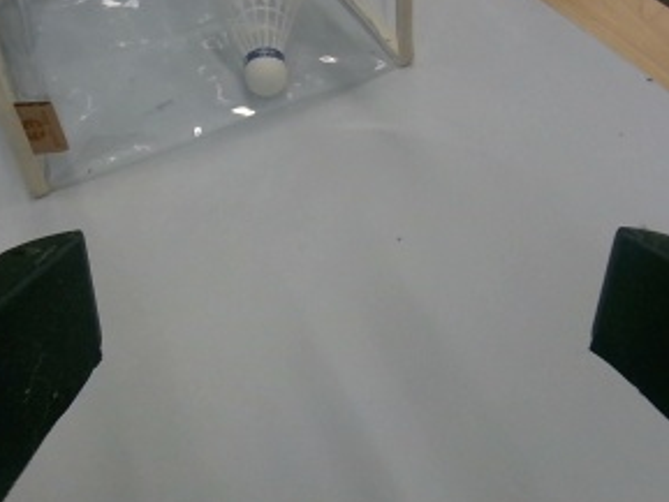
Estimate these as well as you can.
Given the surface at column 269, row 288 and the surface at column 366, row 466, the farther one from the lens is the surface at column 269, row 288.
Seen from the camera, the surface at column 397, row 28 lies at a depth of 32.3 cm.
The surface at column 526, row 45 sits 34.6 cm from the camera.
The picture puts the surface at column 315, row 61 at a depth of 33.7 cm.
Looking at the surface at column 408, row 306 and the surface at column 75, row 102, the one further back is the surface at column 75, row 102.
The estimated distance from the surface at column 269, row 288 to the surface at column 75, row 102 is 19.0 cm.
